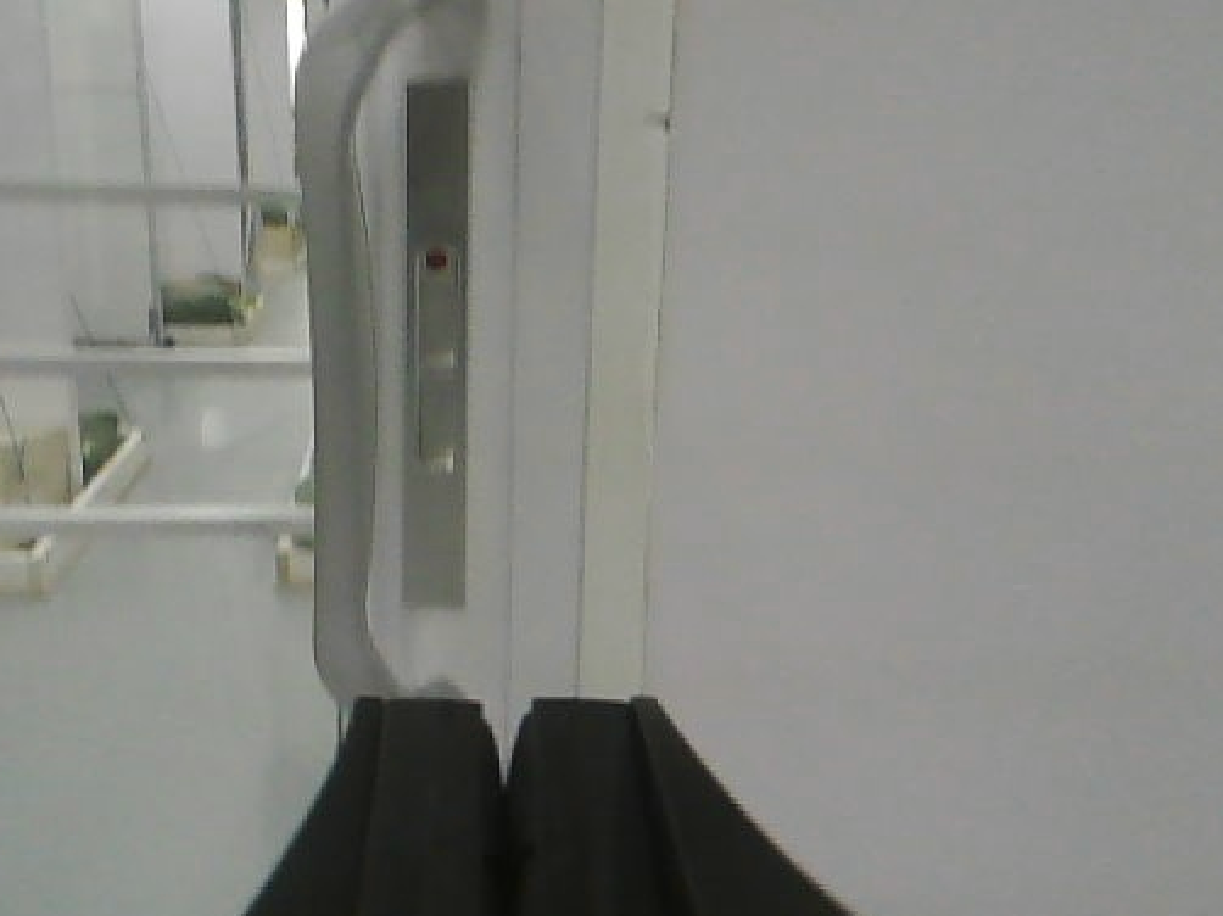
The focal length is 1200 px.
the slim brushed-metal lock plate longest visible dimension: 21.4 cm
the slim brushed-metal lock plate camera range: 46.9 cm
